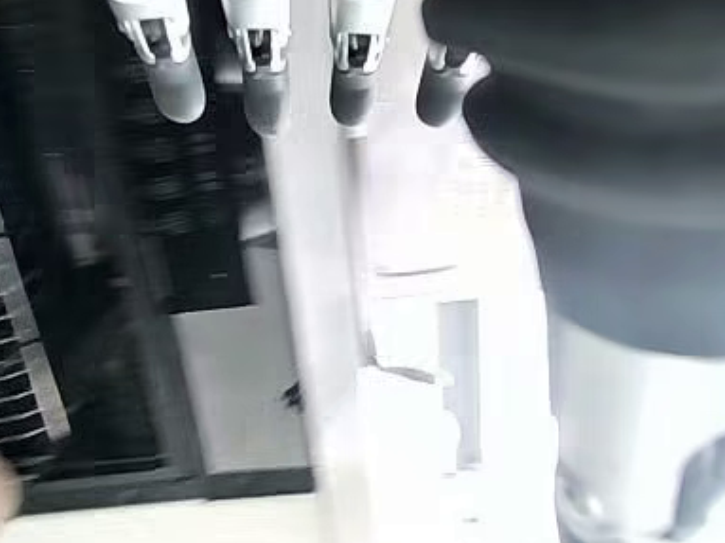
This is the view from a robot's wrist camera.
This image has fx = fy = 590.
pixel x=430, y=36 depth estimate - 0.077 m
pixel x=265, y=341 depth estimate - 0.423 m
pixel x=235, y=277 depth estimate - 0.405 m
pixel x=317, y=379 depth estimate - 0.392 m
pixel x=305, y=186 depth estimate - 0.341 m
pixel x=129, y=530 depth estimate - 0.500 m
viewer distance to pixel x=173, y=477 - 0.476 m
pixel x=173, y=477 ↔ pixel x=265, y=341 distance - 0.150 m
